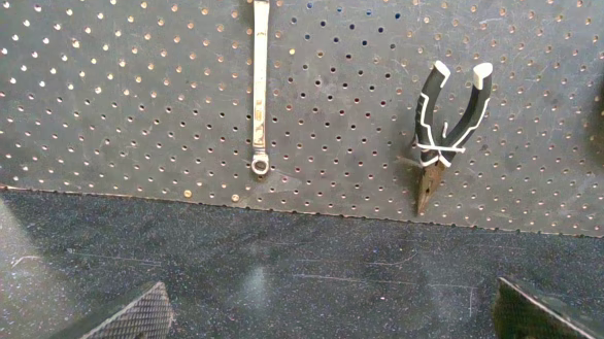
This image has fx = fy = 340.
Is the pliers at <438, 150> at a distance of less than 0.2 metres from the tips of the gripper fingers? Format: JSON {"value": false}
